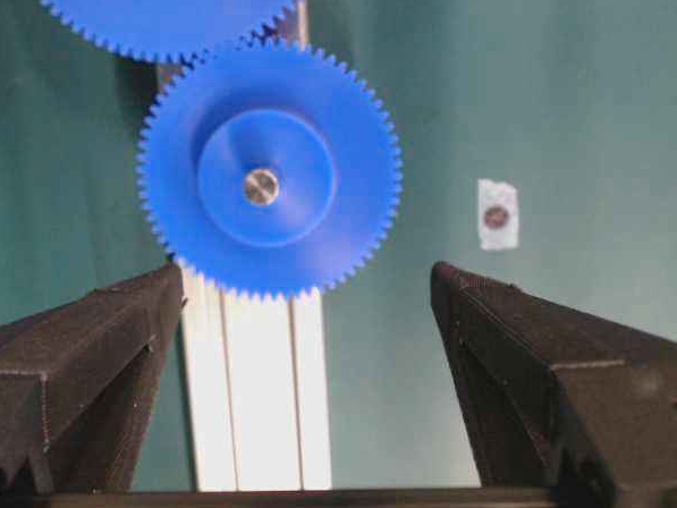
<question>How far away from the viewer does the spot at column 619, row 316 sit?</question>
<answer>About 0.344 m</answer>
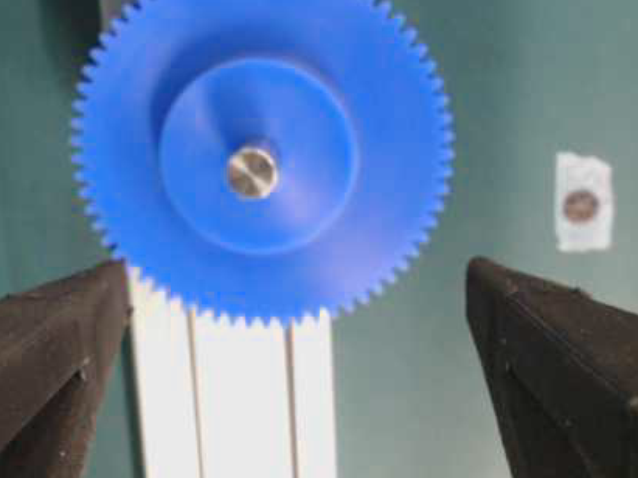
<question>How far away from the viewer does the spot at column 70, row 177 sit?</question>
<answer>About 0.321 m</answer>
